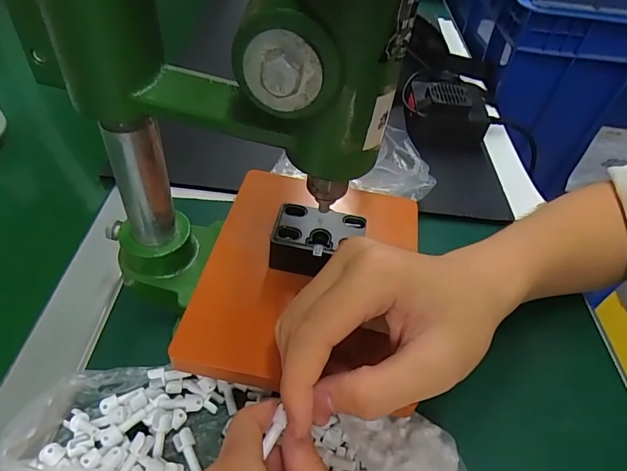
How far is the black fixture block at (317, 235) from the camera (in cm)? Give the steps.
Opposite edges: (276, 217), (365, 234)
True size ≈ 5.6 cm
Apparent size = sqrt((365 - 276)^2 + (234 - 217)^2) = 91 px
Focal length ≈ 420 px
Depth = focal length * true size / apparent size = 420 * 5.6 / 91 = 25.8 cm
